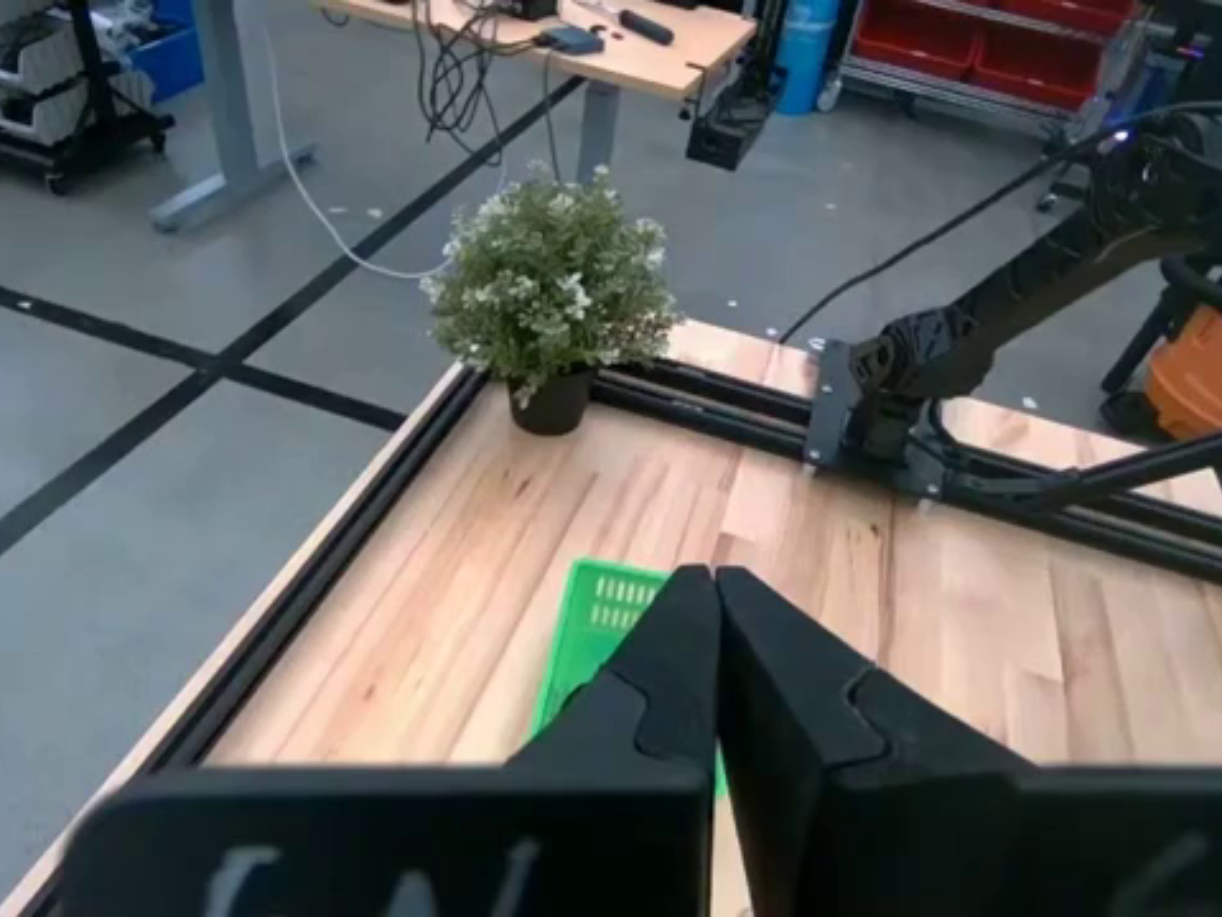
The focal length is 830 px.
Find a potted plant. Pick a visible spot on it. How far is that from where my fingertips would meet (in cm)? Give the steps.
Where the fingertips would meet: pixel (717, 609), depth ≈ 11.0 cm
Potted plant: pixel (551, 304), depth ≈ 60.5 cm
Ahead = object depth - fingertip depth = 60.5 - 11.0 = 49.5 cm
Right of the fingertips ≈ -7.6 cm
Down from the fingertips ≈ -13.7 cm
Total distance = sqrt(ahead^2 + right^2 + down^2) = sqrt(49.5^2 + (-7.6)^2 + (-13.7)^2) = 51.9 cm
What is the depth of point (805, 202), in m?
3.405
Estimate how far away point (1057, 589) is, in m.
0.691
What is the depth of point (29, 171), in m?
2.626
